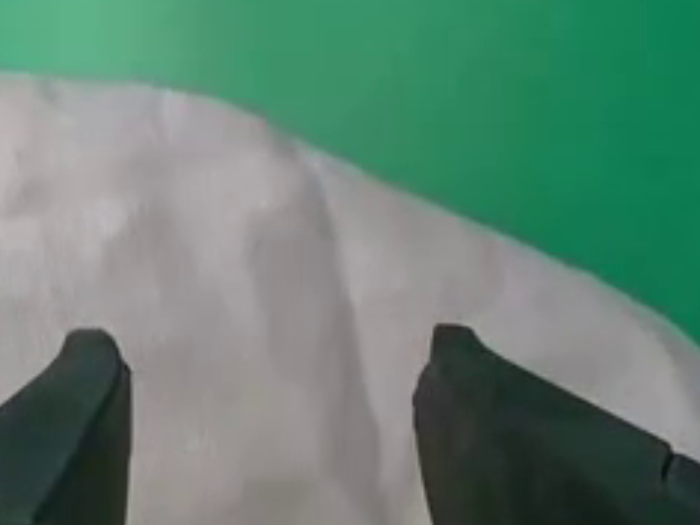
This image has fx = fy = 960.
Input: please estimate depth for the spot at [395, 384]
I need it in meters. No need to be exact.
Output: 0.20 m
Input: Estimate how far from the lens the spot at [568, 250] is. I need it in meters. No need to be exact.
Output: 0.22 m
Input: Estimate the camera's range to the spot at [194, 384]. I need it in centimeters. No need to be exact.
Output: 19 cm
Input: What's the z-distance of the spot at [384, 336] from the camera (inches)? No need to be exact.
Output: 8 in
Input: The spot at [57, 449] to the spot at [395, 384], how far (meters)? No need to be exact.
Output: 0.13 m
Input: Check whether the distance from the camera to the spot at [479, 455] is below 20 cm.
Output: Yes
